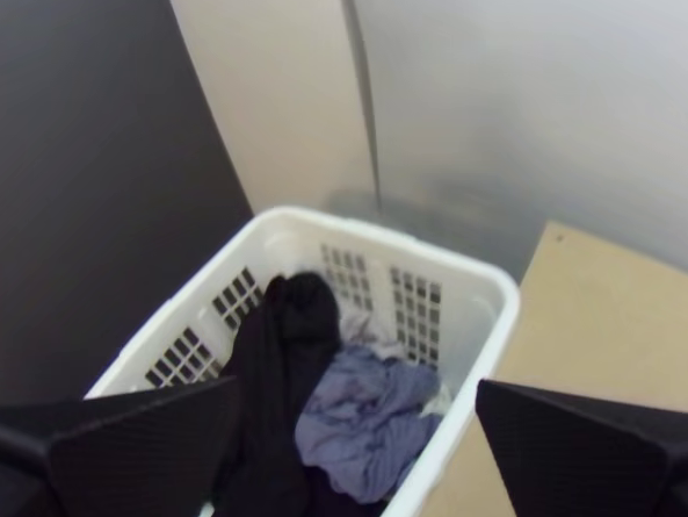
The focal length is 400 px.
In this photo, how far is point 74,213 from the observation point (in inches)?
32.43

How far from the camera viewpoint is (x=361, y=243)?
541mm

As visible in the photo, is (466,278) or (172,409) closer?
(172,409)

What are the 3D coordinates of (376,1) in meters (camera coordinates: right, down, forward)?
(0.049, -0.422, 0.558)

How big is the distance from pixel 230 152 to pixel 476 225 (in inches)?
30.52

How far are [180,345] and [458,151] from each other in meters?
0.56

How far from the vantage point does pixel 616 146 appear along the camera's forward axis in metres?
0.47

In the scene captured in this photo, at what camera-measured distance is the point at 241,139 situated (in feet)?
3.53

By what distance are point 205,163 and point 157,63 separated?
34.4 centimetres

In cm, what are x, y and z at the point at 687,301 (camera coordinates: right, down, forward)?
(42.0, 4.3, 35.4)

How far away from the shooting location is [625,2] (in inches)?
12.89

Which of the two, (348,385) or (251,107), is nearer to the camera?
(348,385)

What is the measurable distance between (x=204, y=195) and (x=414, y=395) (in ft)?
2.98

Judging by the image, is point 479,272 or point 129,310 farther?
point 129,310

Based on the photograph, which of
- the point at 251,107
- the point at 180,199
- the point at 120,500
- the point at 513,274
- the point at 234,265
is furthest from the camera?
the point at 180,199

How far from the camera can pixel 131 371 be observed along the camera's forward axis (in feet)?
1.54

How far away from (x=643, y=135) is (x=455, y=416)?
0.46 meters

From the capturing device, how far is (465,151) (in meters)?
0.66

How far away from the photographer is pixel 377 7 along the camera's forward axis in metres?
0.56

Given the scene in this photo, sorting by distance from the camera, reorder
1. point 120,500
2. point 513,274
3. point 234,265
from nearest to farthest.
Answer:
point 120,500, point 234,265, point 513,274

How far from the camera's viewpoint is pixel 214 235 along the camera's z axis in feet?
4.04

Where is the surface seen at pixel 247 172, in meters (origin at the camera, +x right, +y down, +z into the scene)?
(-0.291, -0.262, 1.170)

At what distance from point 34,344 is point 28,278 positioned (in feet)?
0.59
